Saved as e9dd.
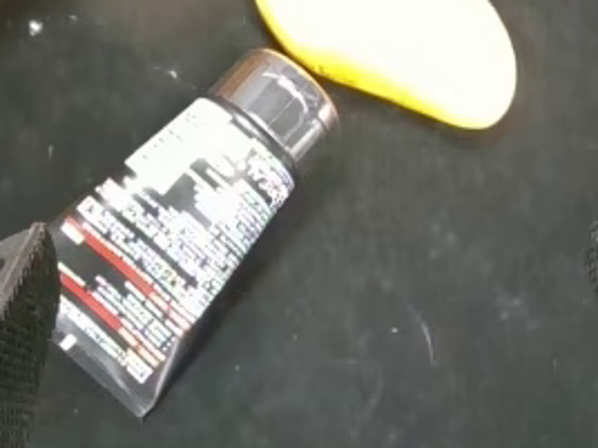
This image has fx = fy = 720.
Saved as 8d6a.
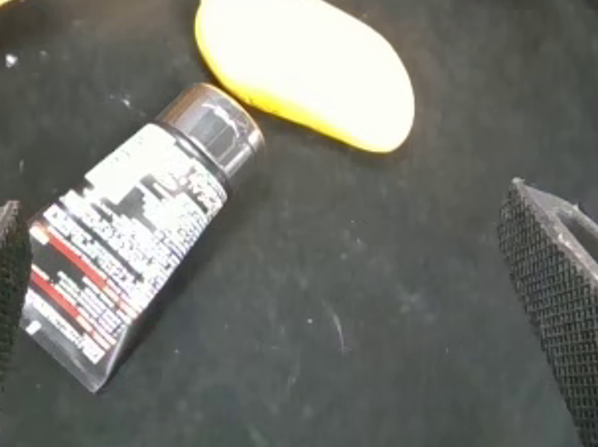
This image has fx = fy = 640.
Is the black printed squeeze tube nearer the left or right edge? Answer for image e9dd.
left
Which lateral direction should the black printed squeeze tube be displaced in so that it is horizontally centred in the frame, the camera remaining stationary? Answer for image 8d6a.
right
